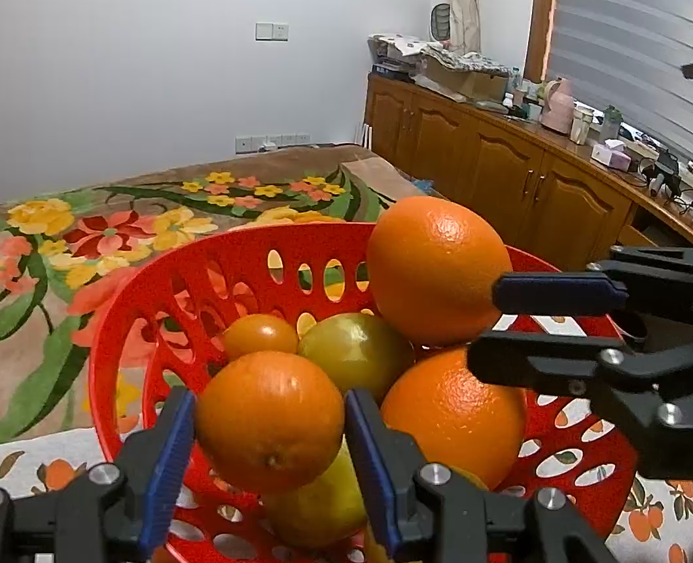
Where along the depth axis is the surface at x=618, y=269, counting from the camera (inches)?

5.8 inches

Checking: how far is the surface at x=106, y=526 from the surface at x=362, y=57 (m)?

2.341 meters

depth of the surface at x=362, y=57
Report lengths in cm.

200.1 centimeters

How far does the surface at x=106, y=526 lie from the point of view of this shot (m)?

0.057 meters

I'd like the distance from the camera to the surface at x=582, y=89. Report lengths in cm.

149.7 centimeters

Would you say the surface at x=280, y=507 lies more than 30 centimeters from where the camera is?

nope

